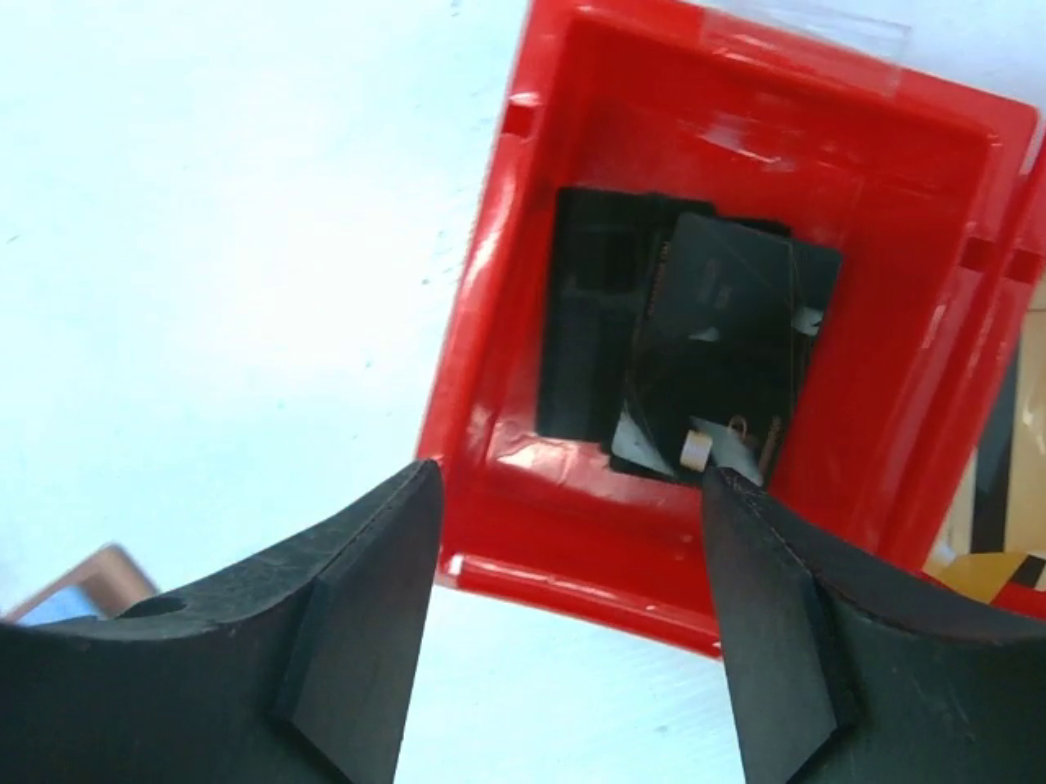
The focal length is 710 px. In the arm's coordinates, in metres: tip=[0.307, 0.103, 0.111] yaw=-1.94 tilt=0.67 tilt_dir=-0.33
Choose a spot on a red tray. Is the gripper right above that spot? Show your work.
Red tray: at (657, 123)
Going straight down, the gripper lands at: (581, 388)
Error right in the picture ≈ 0.024 m
Error up in the picture ≈ 0.087 m
Picture right, in the arm's axes = (cos(yaw), sin(yaw)) = (cos(-1.94), sin(-1.94)) = (-0.361, -0.933)
Picture up, in the arm's axes = (-sin(yaw), cos(yaw)) = (0.933, -0.361)
Move = error right · picture right + error up · picture up = 0.024 · (-0.361, -0.933) + 0.087 · (0.933, -0.361) = (0.073, -0.054) m
Goal = tip + move = (0.307, 0.103) + (0.073, -0.054) = (0.380, 0.049) m
Length of the move = √(0.073² + (-0.054)²) = 0.091 m
Lined up (within 0.02 m)? 0.091 ≥ 0.02, so no
